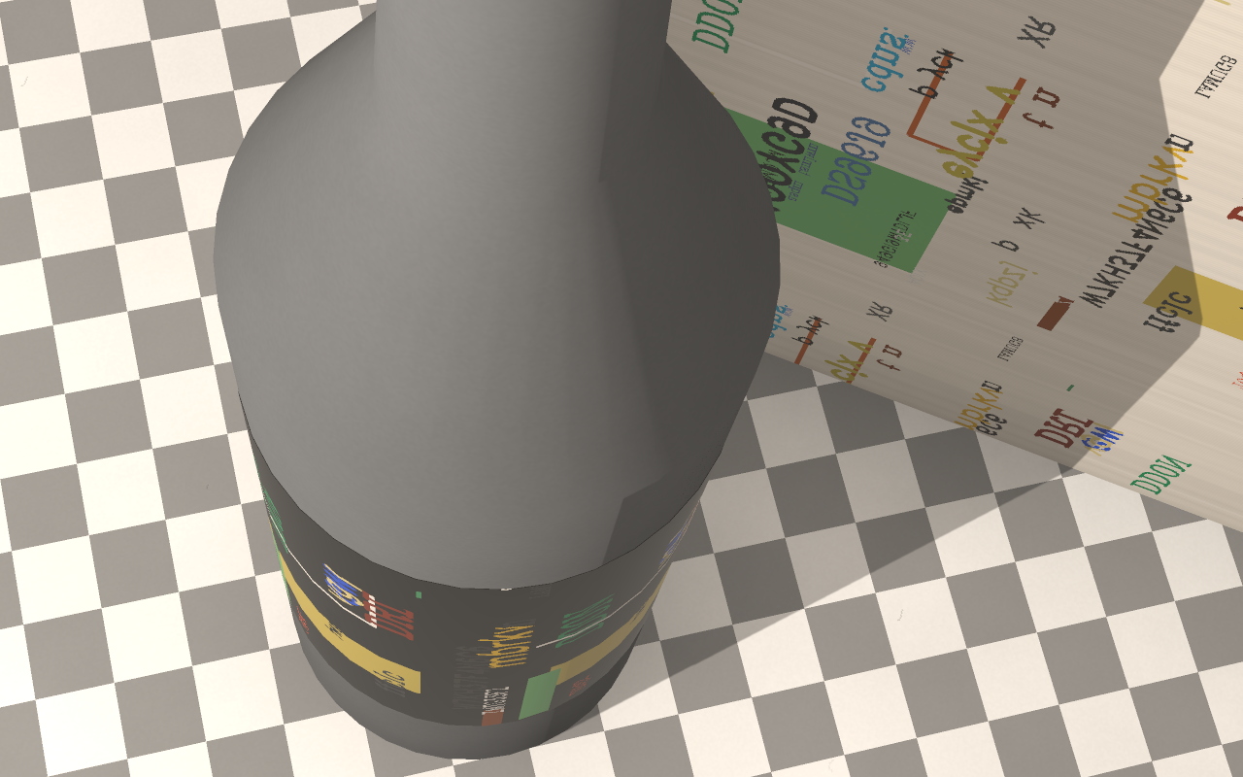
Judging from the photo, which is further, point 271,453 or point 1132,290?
point 1132,290

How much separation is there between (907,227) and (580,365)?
0.163 metres

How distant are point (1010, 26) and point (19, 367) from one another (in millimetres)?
241

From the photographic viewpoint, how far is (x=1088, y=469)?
48.2 centimetres

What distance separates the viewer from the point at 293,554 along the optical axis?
351 mm

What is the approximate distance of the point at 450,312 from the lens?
0.816 ft

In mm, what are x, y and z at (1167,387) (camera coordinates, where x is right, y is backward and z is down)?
(109, -429, 0)

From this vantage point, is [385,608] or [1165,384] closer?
[385,608]

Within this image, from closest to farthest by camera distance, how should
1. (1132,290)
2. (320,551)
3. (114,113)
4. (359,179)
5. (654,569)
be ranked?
1. (359,179)
2. (320,551)
3. (654,569)
4. (1132,290)
5. (114,113)

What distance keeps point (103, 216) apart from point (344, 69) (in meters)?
0.249

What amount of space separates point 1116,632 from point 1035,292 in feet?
0.324

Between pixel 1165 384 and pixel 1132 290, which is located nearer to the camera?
pixel 1132 290

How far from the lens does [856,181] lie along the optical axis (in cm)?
39.7

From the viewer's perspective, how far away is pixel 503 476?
270mm

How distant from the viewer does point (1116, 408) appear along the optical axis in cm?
44.7

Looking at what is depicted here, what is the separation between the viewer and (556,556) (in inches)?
11.68

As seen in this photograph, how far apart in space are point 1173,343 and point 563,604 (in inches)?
5.79

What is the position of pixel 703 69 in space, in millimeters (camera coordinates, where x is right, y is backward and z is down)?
(14, -380, -56)

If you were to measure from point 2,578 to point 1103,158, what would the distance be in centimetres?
24.5

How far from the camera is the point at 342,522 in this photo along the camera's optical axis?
0.980 feet

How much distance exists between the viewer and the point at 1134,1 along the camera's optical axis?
316 mm

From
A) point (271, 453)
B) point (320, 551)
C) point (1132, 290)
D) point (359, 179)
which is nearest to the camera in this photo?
point (359, 179)

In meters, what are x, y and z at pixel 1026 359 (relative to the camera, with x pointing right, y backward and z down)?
(0.083, -0.441, -0.006)
